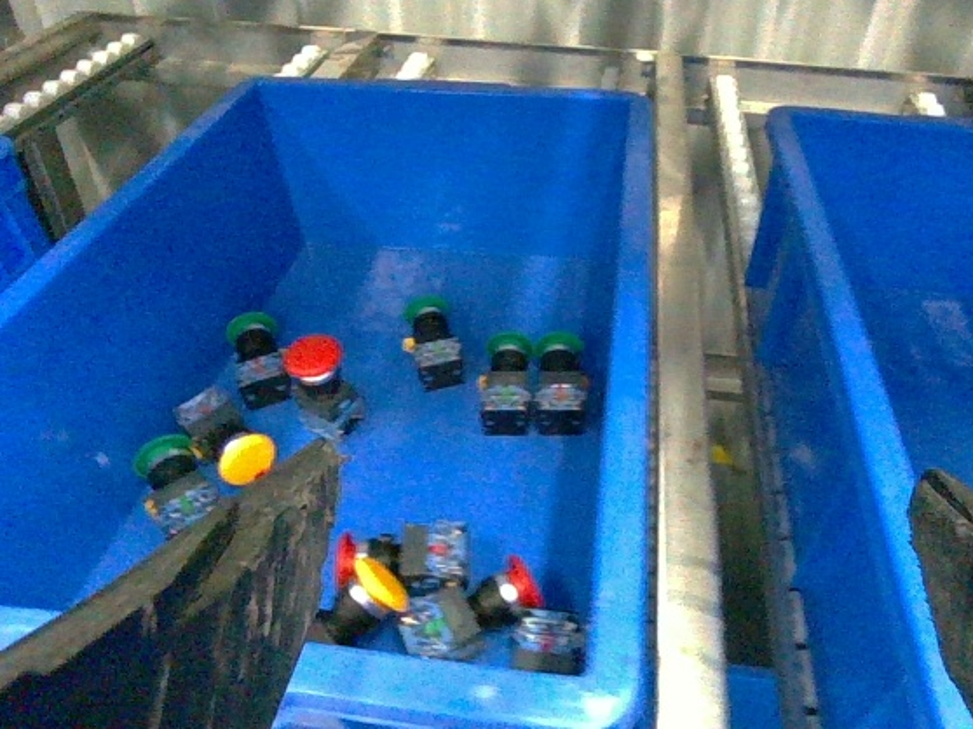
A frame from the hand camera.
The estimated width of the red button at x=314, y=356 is 4 cm.
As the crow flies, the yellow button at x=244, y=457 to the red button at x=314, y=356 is 9 cm.
